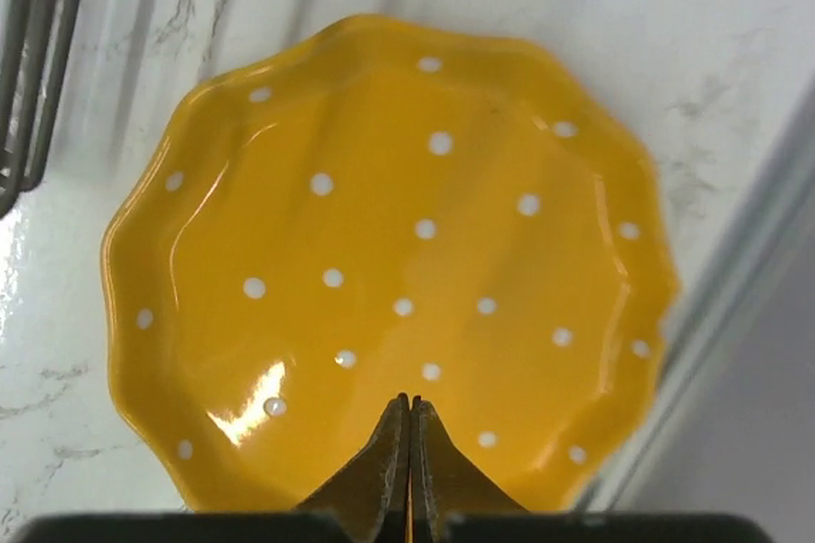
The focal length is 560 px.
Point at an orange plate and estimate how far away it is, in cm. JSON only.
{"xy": [393, 240], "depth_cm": 19.2}
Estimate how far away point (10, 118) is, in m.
0.161
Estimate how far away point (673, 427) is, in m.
0.289
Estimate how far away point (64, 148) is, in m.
0.174
